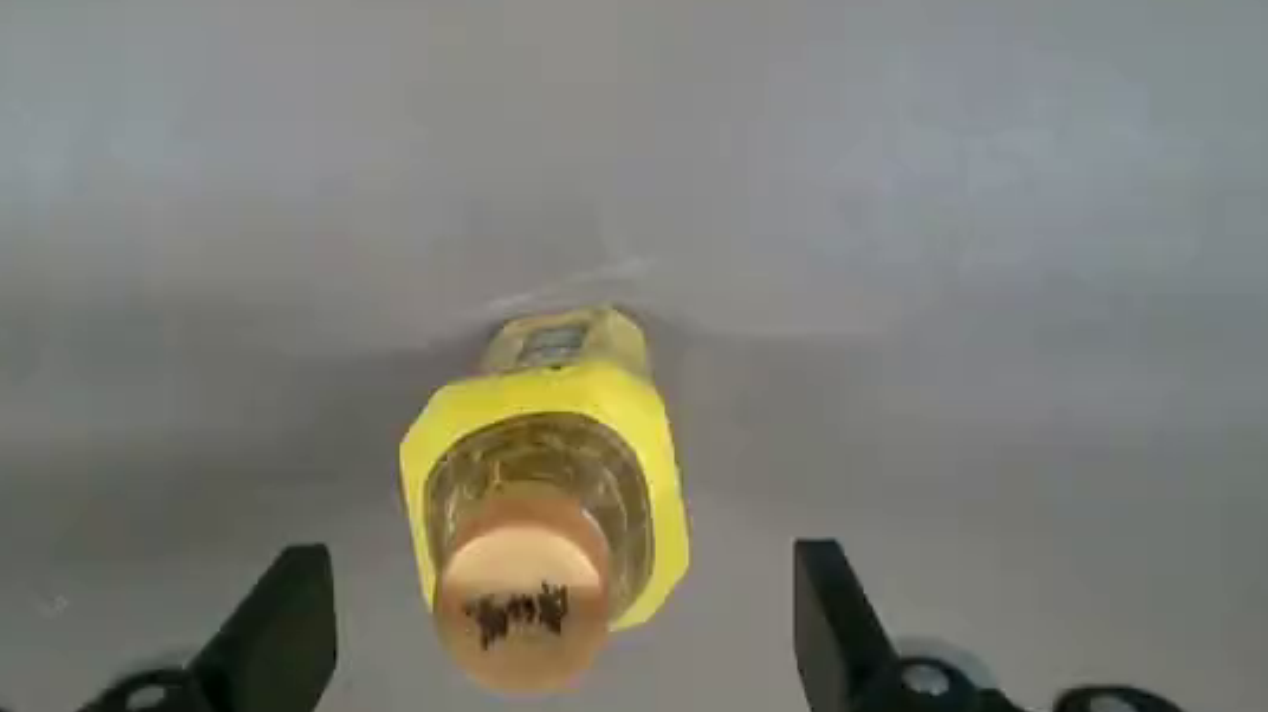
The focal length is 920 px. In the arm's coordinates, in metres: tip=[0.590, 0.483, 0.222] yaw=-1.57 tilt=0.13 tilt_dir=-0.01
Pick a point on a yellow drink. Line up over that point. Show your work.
Yellow drink: at (542, 483)
Spot straight below the gripper: (570, 558)
Offset right in the image: about -0.005 m
Offset up in the image: about 0.013 m
Image right, in the arm's axes = (cos(yaw), sin(yaw)) = (cos(-1.57), sin(-1.57)) = (0.001, -1.000)
Image up, in the arm's axes = (-sin(yaw), cos(yaw)) = (1.000, 0.001)
Move = offset right * image right + offset up * image up = -0.005 * (0.001, -1.000) + 0.013 * (1.000, 0.001) = (0.013, 0.005) m
Goal = tip + move = (0.590, 0.483) + (0.013, 0.005) = (0.603, 0.488) m
Distance to move = sqrt(0.013^2 + 0.005^2) = 0.014 m
Lined up already (within 0.02 m)? 0.014 < 0.02, so yes
